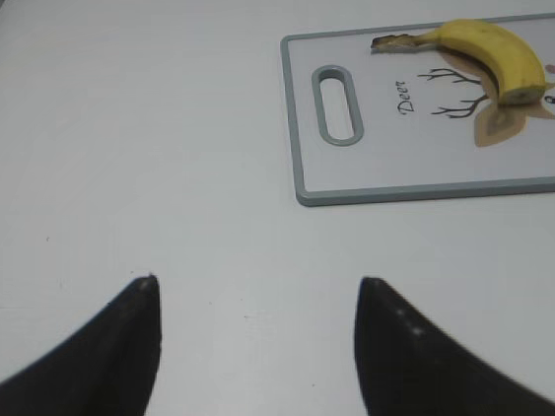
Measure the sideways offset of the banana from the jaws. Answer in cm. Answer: Probably 22.7 cm right.
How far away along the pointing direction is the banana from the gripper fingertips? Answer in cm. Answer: 37.2 cm along the approach axis.
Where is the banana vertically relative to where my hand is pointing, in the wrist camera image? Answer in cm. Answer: Should be 3.3 cm up.
